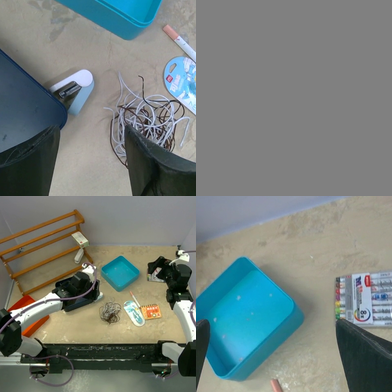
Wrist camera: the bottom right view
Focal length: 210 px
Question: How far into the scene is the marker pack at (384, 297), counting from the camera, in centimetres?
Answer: That's 36.5 centimetres.

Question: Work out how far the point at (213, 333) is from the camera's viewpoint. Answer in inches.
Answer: Roughly 17.6 inches.

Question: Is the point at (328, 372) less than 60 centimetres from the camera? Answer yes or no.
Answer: Yes

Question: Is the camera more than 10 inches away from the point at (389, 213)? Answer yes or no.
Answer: Yes

